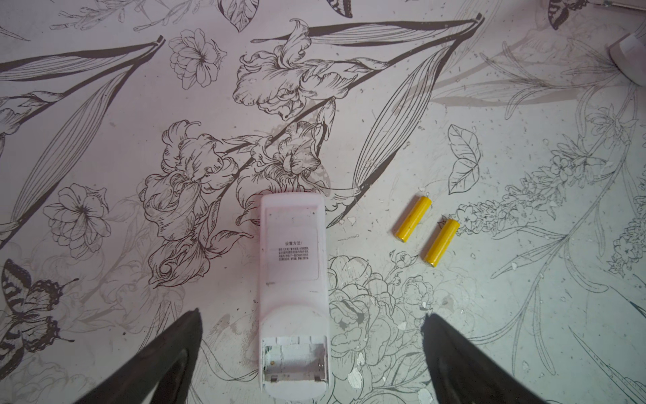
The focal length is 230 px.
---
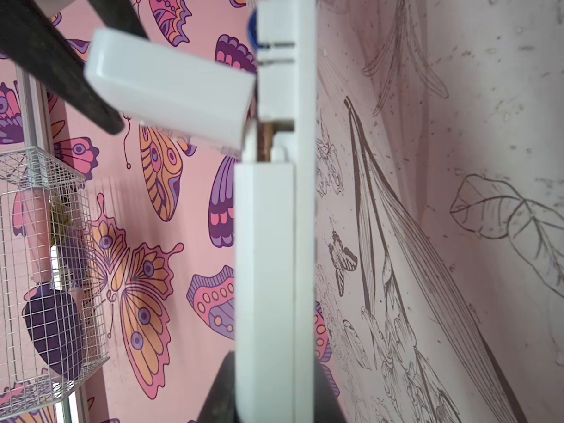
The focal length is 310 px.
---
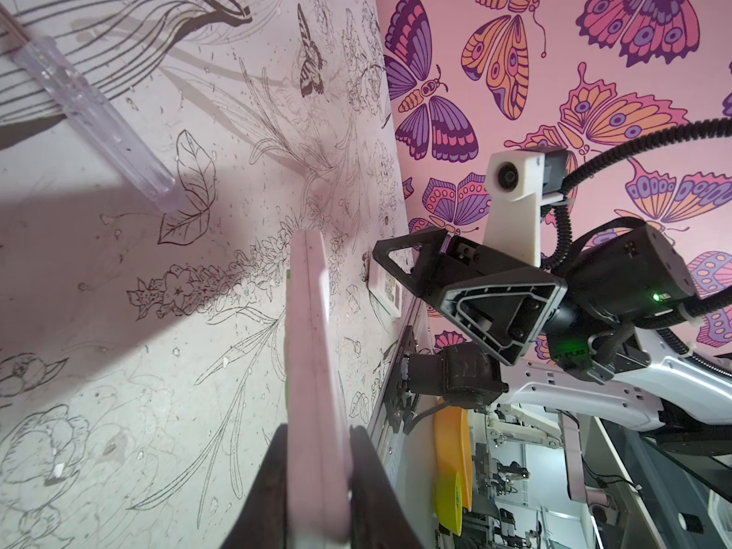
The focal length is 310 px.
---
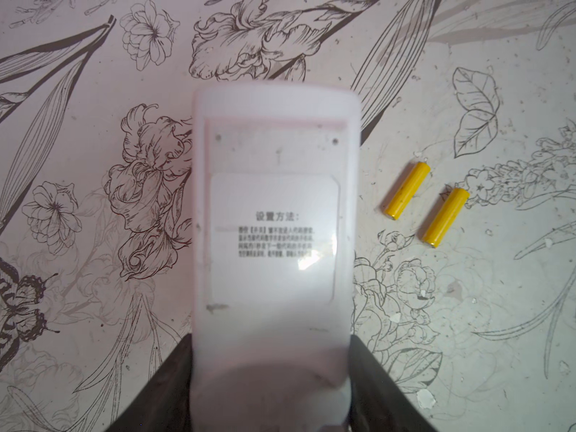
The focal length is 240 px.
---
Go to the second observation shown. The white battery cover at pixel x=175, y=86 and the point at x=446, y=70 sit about 13.9 cm from each other.
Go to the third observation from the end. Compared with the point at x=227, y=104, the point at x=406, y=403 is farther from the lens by 21.9 cm.
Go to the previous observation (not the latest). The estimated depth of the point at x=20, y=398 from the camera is 9.3 cm.
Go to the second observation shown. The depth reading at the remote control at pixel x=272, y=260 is 6.3 cm.
